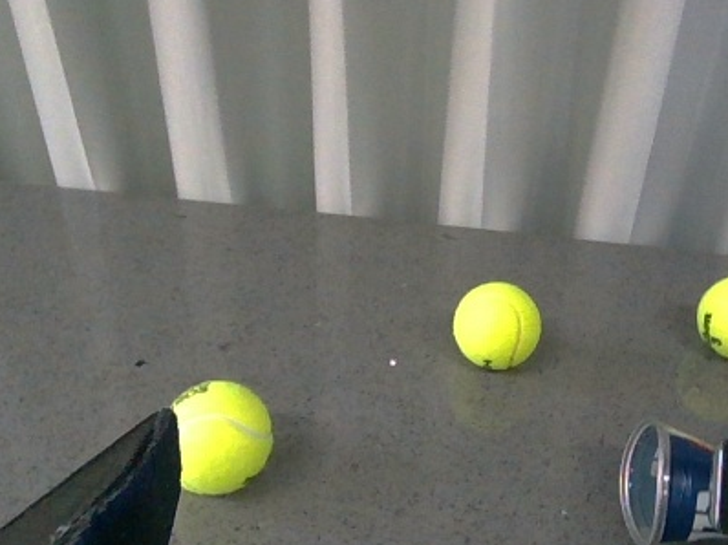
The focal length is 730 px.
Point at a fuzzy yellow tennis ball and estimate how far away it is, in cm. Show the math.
Pixel: (498, 315)
Edge pixels: (452, 325), (540, 325)
Size in the image = 540 − 452 = 88 px
Physical size ≈ 6.6 cm
Depth = focal length × physical size / size in the image = 730 × 6.6 / 88 = 54.8 cm
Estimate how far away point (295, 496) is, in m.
0.45
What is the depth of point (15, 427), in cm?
48.8
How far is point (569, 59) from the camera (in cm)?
68.1
